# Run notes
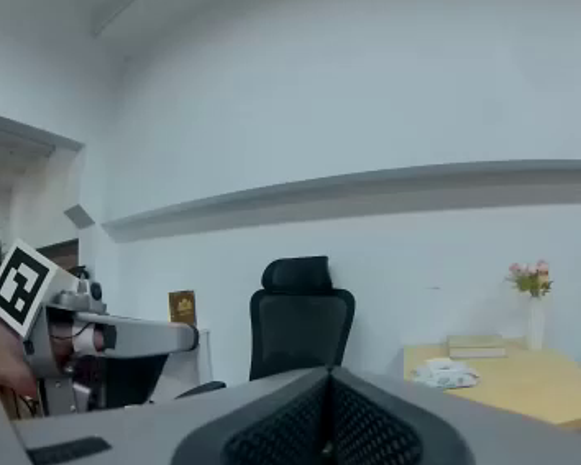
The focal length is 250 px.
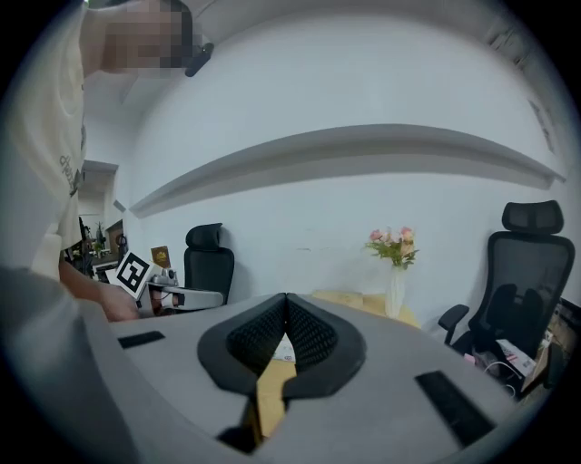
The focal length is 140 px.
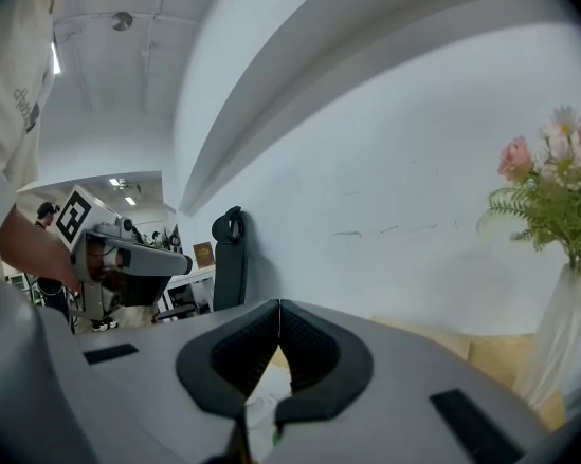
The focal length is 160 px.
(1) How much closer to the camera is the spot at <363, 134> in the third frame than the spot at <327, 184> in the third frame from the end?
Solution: 83.3 cm
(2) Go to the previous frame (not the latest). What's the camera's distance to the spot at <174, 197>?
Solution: 100.0 cm
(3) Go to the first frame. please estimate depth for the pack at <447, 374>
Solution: 56.9 cm
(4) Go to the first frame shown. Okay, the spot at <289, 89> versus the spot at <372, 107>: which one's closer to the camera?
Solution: the spot at <372, 107>
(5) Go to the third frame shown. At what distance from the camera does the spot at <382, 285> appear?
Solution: 35.1 cm
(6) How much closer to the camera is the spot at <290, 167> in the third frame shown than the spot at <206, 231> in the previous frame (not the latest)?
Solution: 25.6 cm
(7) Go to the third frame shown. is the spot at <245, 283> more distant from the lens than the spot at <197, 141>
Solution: nope
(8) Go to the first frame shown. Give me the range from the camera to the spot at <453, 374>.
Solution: 55.9 cm
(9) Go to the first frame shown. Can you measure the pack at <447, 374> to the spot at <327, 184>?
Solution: 90.7 cm
